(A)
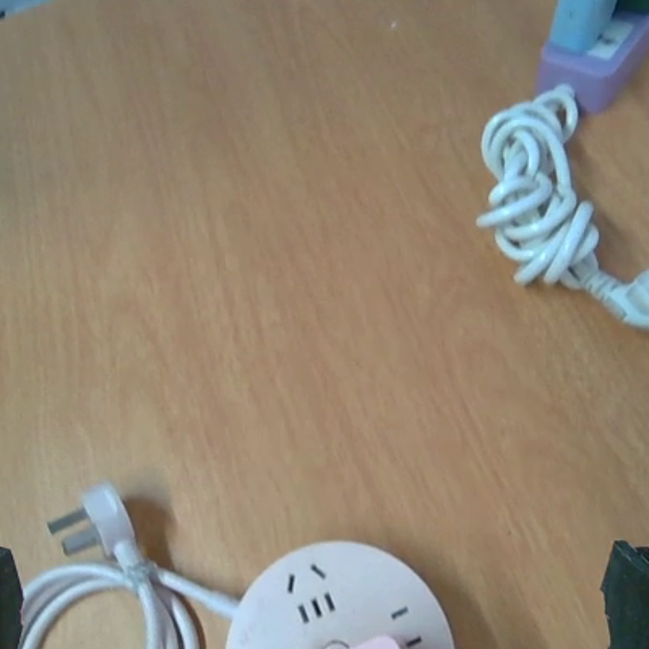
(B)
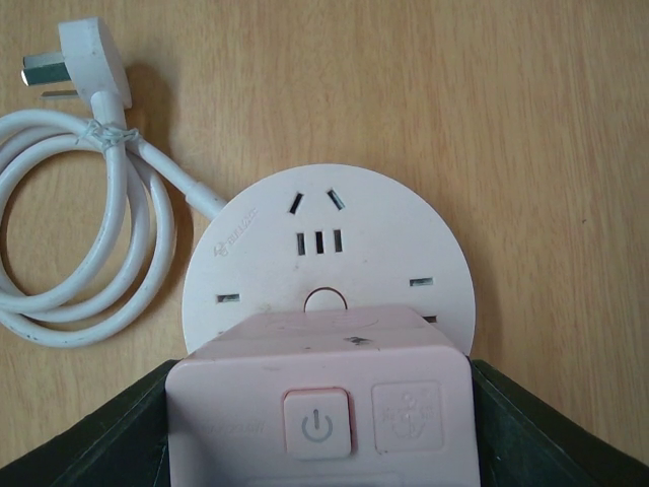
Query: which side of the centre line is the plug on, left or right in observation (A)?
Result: Left.
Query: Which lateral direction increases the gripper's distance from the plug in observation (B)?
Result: Right.
